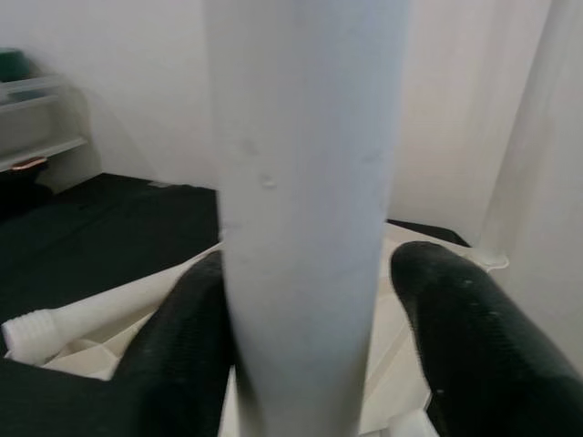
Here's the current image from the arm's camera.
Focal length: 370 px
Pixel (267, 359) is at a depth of 3 inches.
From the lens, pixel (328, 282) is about 3 inches away.
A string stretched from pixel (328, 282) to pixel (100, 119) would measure 36 inches.
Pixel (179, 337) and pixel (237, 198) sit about 1 inch from each other.
